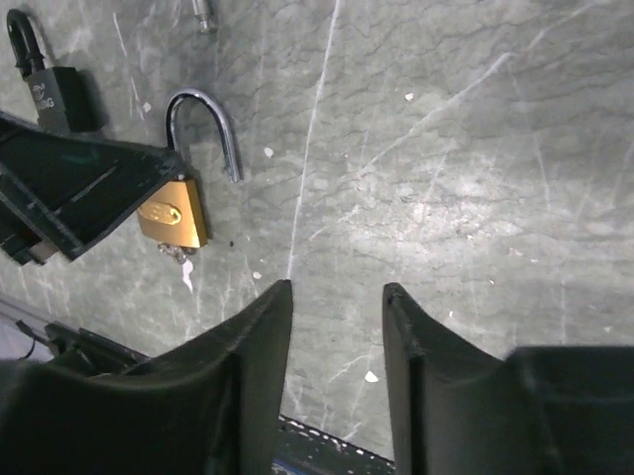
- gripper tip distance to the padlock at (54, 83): 29.8 cm
